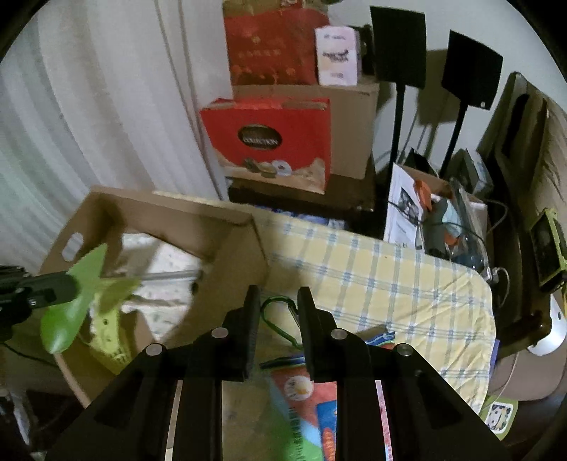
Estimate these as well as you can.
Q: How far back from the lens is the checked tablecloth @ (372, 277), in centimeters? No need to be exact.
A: 23 centimeters
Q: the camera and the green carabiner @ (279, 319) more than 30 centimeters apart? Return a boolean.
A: false
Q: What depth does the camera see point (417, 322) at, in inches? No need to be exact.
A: 7 inches
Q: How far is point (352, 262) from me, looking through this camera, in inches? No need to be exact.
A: 10 inches
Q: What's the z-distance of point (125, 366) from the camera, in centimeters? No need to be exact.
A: 16 centimeters
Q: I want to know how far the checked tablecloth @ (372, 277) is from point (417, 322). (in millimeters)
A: 77 millimeters
